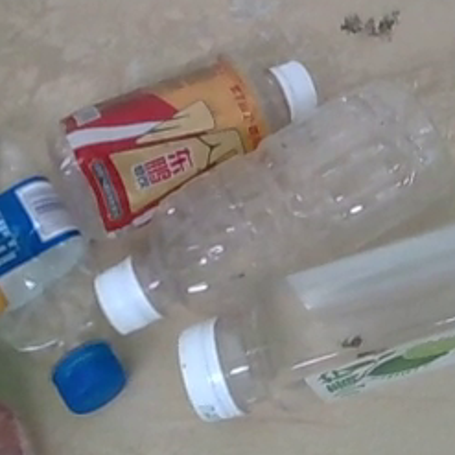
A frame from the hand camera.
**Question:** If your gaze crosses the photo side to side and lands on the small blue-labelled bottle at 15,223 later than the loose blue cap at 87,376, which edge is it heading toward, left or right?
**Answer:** left

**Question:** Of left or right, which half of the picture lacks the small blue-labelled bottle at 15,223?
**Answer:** right

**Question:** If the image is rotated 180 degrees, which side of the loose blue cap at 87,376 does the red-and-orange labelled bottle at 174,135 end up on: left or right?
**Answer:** left

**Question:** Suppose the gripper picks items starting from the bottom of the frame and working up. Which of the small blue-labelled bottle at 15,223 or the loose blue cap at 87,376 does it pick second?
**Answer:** the small blue-labelled bottle

